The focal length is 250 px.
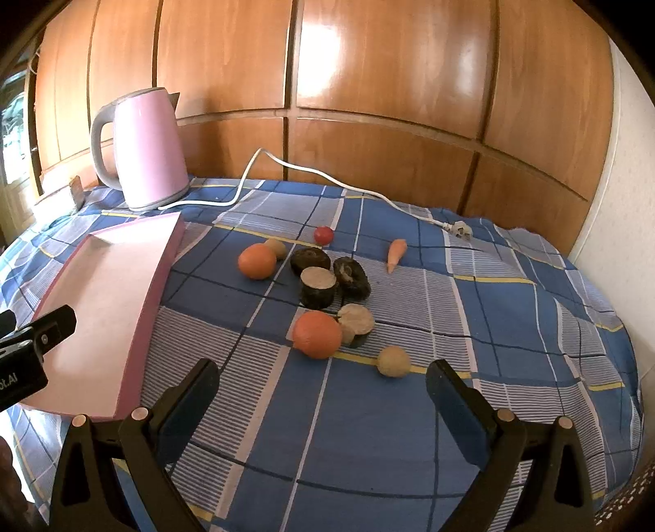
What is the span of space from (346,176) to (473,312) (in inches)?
14.55

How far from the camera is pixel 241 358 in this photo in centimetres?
19.4

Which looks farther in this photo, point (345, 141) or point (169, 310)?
point (345, 141)

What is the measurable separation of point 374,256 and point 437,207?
0.899 ft

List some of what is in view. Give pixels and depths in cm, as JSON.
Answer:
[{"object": "fruits", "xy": [317, 334], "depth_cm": 18.6}]

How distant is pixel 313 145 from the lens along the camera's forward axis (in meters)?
0.461

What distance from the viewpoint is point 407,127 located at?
1.301 feet

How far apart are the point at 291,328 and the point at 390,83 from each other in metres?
0.460

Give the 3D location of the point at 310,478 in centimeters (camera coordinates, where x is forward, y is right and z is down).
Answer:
(12.6, -0.7, 12.3)

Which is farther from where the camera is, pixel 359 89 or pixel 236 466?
pixel 359 89

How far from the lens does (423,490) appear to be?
117 mm

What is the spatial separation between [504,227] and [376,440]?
555 mm

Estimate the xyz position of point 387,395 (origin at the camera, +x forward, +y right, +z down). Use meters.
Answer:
(0.179, 0.051, 0.086)

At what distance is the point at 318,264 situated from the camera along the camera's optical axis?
0.271 metres

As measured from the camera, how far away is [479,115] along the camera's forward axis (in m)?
0.334

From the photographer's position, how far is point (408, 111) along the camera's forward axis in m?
0.373

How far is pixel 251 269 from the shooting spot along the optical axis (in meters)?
0.252
